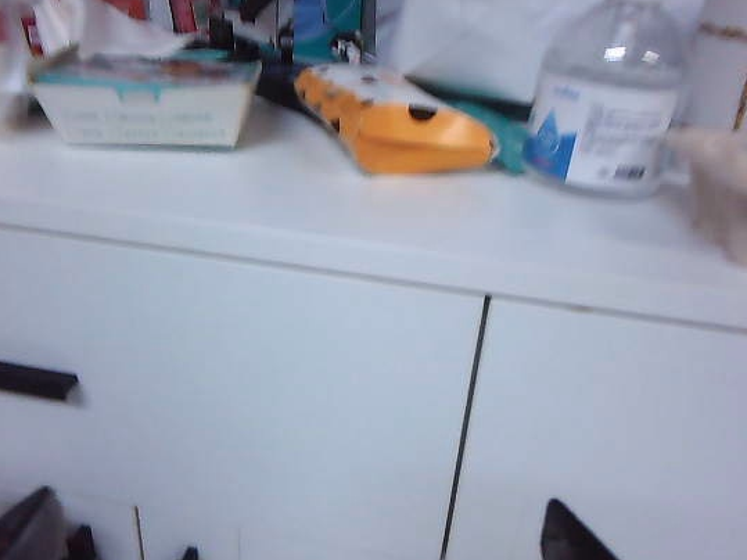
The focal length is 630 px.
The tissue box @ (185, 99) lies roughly 34 cm from the fingertips.
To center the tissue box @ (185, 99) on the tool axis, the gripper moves 10 cm left and 4 cm down.
